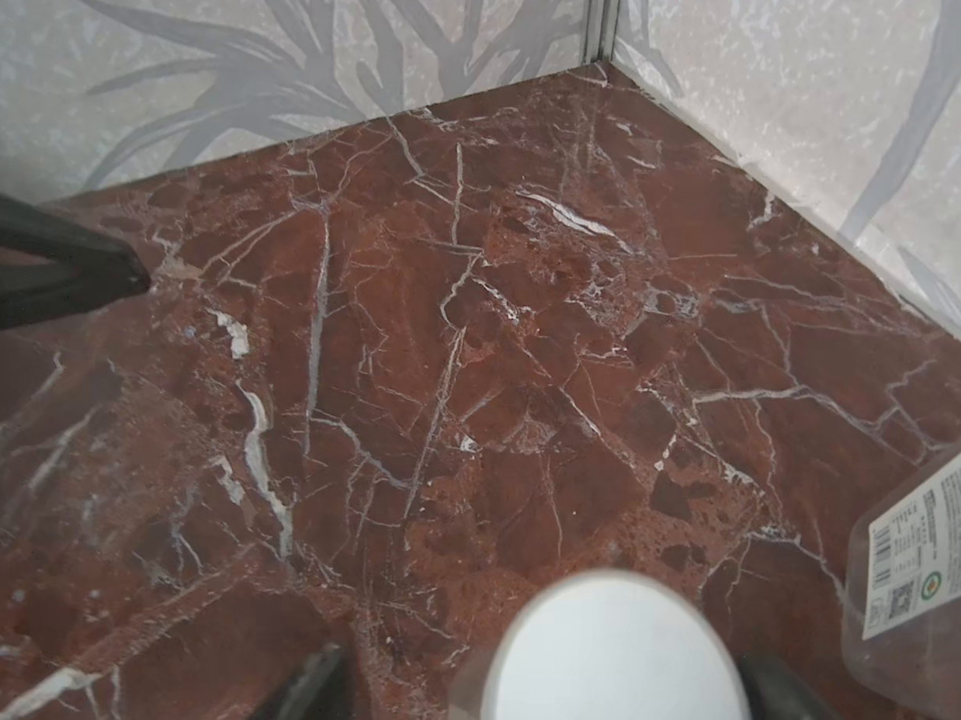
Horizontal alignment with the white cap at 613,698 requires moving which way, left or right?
right

